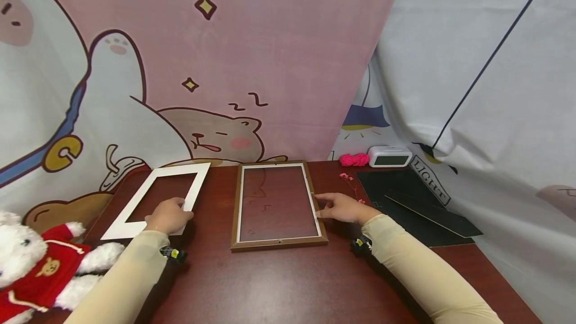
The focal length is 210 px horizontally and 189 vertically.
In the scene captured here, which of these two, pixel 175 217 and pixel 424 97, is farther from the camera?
pixel 424 97

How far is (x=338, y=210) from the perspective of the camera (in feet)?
1.660

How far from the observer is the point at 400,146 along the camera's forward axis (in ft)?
2.428

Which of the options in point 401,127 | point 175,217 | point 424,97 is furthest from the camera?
point 401,127

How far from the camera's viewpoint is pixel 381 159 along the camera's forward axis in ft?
2.425

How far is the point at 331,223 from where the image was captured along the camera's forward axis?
0.579 meters

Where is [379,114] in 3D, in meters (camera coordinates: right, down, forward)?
(0.289, -0.160, 0.627)

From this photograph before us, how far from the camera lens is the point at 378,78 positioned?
55.3 centimetres

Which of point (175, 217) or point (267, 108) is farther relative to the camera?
point (267, 108)

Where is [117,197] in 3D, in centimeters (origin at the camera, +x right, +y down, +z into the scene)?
(-51.0, 11.7, 65.6)

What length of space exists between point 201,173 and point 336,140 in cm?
46.2

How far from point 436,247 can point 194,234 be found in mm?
632

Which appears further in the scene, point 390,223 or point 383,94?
point 383,94

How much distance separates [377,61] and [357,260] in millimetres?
542

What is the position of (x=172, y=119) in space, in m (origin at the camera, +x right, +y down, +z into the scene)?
(-0.310, -0.136, 0.599)

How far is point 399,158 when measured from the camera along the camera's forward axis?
29.19 inches

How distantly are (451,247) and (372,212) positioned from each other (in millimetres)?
270

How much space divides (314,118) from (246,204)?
1.886 feet

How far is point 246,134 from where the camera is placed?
0.656 meters

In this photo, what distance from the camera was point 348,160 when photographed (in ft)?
2.455

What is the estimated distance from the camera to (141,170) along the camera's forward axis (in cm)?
73.8

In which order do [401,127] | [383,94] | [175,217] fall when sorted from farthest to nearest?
[401,127] > [383,94] > [175,217]

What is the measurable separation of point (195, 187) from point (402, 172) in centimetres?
70.7
